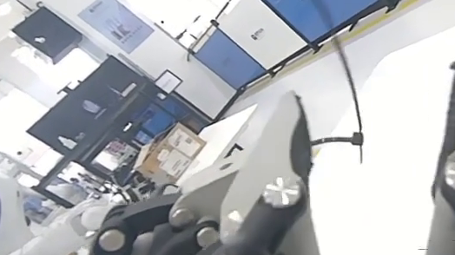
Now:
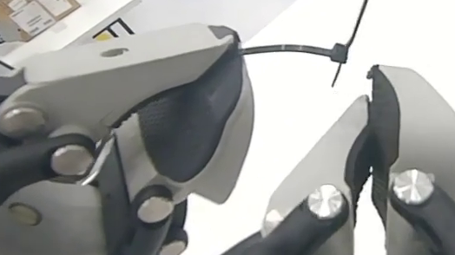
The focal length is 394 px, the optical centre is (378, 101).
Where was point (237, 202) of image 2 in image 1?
out of view
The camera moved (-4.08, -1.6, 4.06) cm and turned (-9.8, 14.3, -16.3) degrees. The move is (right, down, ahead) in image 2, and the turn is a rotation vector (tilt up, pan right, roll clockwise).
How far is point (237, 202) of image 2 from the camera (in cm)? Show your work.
In image 1: out of view, so can't triangulate
Depth ≈ 35.4 cm
